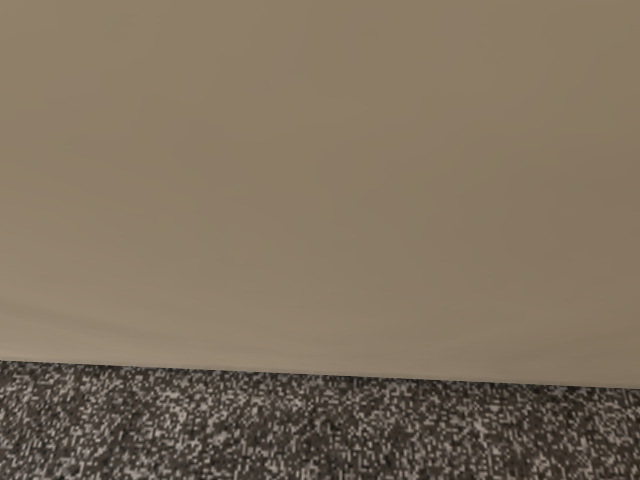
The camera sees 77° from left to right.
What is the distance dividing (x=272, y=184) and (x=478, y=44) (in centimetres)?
8.5

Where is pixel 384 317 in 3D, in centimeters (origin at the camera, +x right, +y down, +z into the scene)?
(5.1, 6.2, 32.0)

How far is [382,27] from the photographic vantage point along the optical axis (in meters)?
0.094

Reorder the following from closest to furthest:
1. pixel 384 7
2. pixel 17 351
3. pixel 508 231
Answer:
pixel 384 7
pixel 508 231
pixel 17 351

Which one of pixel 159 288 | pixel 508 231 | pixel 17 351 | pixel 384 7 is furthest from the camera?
pixel 17 351

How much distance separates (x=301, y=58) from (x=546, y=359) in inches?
18.19

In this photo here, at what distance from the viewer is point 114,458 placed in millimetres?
606

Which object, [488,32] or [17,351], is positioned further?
[17,351]

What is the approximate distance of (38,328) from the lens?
423 mm

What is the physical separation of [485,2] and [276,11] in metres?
0.046

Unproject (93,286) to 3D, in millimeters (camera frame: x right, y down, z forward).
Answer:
(-159, 33, 283)

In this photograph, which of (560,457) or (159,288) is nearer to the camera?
(159,288)

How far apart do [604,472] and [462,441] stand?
0.199 metres

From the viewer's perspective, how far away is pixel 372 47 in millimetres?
99

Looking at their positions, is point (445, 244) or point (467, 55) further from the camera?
point (445, 244)

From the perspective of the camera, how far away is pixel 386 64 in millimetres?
103

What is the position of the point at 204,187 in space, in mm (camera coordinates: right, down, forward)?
(-46, -21, 160)

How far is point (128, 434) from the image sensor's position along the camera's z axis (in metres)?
0.619

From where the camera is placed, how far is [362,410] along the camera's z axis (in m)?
0.623

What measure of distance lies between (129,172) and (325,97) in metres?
0.084

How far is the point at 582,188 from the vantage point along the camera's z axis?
0.148 metres

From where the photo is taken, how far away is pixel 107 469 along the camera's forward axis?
0.599m

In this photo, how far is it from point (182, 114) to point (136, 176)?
4.5cm
